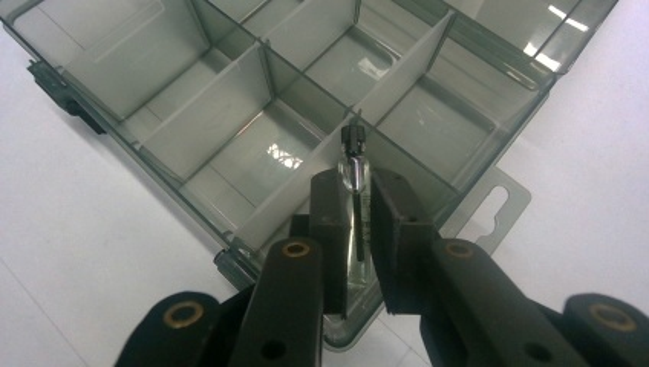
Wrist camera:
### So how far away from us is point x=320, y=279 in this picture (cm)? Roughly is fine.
6 centimeters or so.

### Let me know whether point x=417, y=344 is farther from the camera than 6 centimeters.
yes

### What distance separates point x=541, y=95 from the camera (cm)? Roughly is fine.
I'd say 13 centimeters.

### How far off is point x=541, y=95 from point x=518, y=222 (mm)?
Around 57 millimeters.

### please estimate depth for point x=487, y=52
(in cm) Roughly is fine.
I'd say 14 centimeters.

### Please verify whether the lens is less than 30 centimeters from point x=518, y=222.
yes

